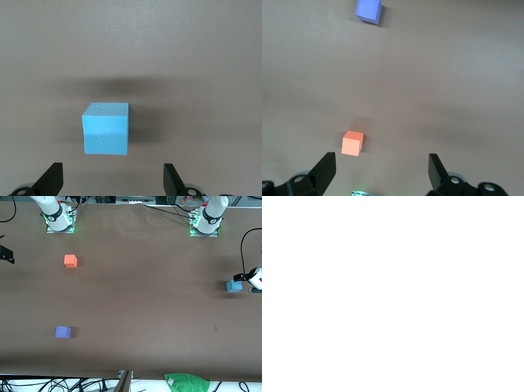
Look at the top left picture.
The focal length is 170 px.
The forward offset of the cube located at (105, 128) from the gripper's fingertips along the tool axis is 6 centimetres.
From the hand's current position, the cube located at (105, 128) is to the left.
